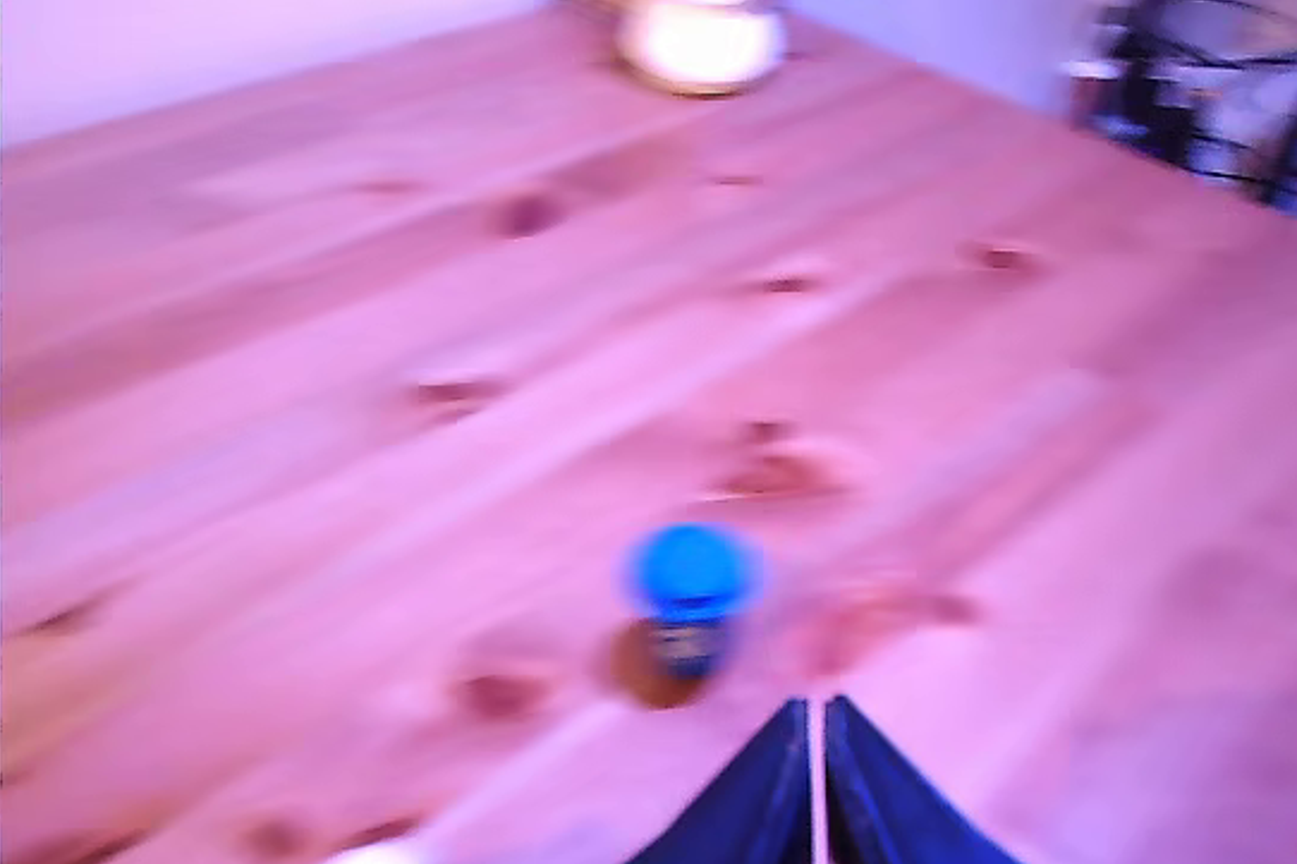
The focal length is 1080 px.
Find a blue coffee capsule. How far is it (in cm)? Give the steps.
Location: (692, 566)
Endpoints: (692, 525), (692, 678)
Apparent size = 678 - 525 = 153 px
Real size ≈ 4.8 cm
Depth = focal length · real size / apparent size = 1080 · 4.8 / 153 = 33.9 cm
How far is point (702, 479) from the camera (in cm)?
40.3
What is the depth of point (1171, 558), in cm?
38.7
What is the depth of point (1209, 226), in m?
0.567
